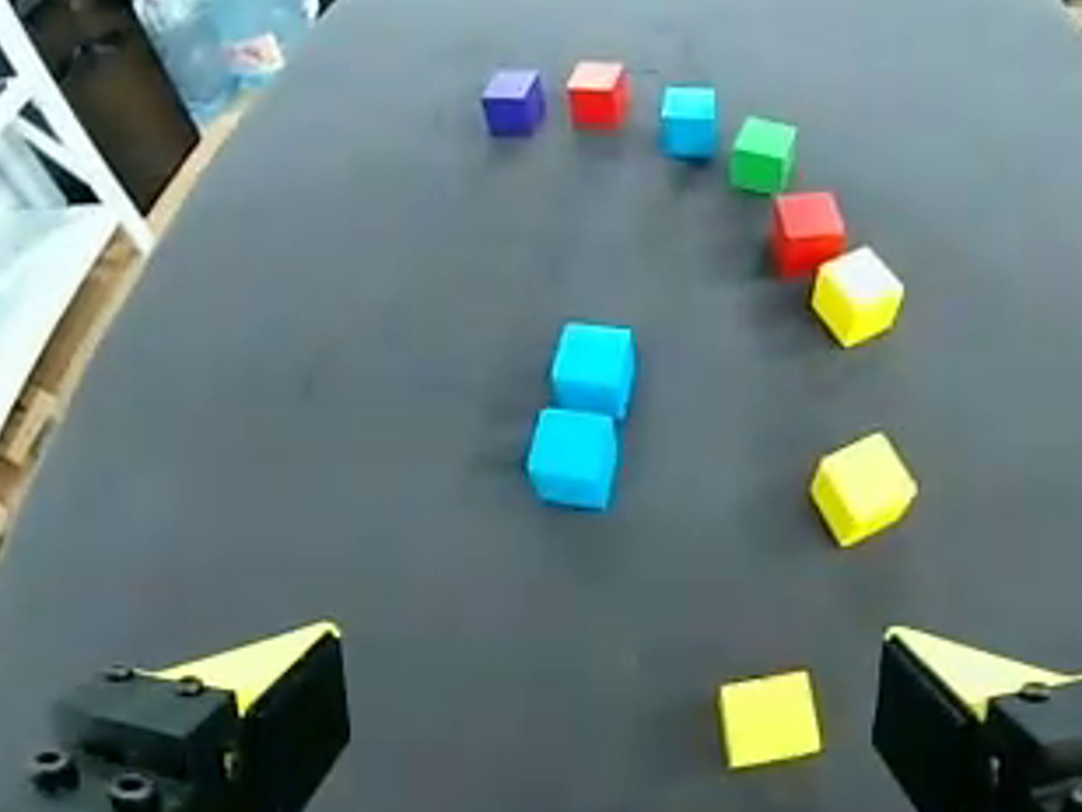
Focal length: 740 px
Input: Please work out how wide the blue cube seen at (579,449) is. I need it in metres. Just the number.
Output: 0.036
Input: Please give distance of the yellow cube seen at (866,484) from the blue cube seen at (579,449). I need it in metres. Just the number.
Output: 0.117
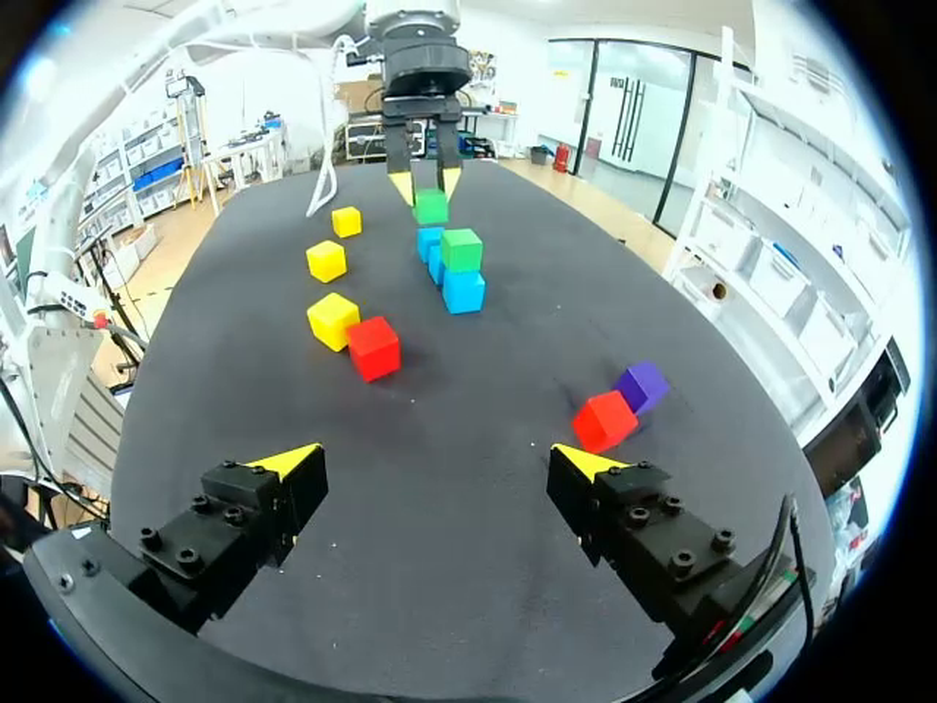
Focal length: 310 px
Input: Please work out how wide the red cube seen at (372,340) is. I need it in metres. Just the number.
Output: 0.034
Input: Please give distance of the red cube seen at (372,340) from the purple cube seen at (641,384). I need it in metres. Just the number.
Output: 0.196
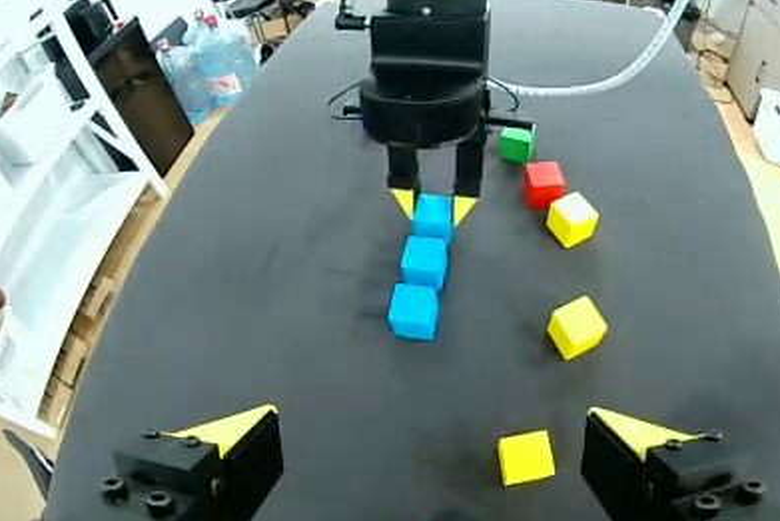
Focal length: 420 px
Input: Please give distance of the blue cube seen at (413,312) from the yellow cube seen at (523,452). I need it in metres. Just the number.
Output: 0.126
